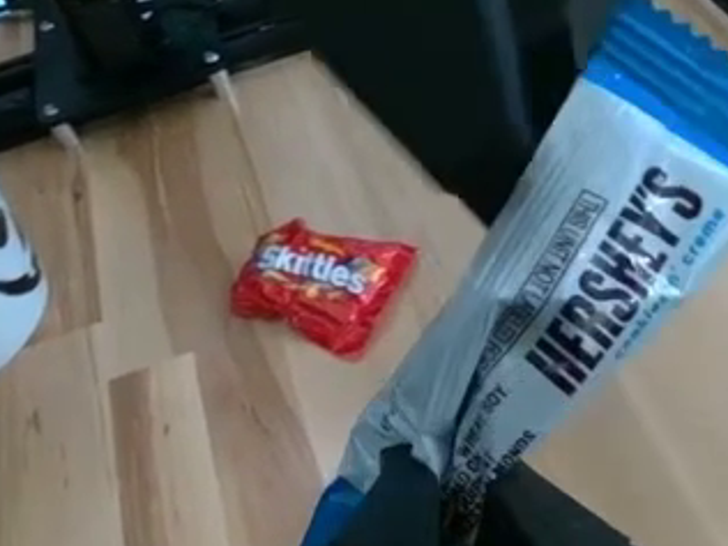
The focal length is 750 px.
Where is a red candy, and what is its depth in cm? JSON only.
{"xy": [321, 282], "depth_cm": 36.5}
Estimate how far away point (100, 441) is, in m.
0.35
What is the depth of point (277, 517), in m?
0.31
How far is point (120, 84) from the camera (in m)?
0.47
